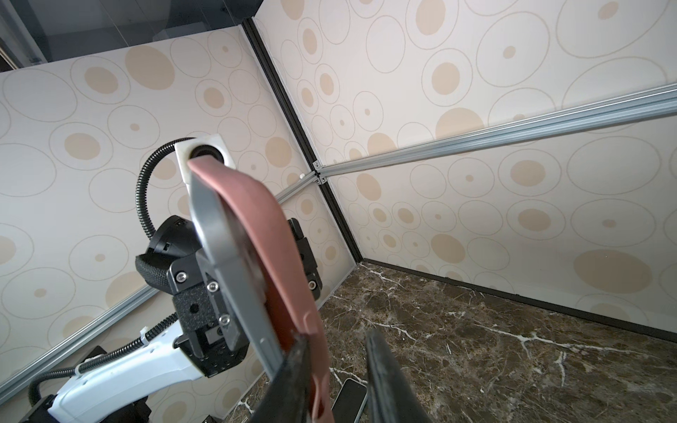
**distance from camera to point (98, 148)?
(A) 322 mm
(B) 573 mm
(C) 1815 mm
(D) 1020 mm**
(B) 573 mm

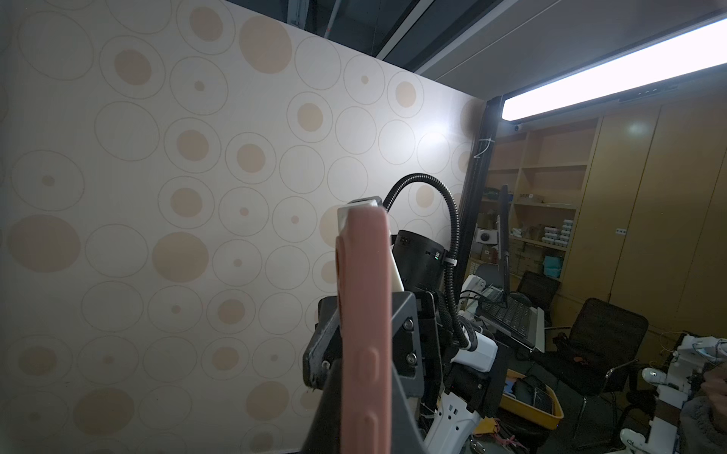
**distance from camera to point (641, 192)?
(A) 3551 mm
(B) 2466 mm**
(B) 2466 mm

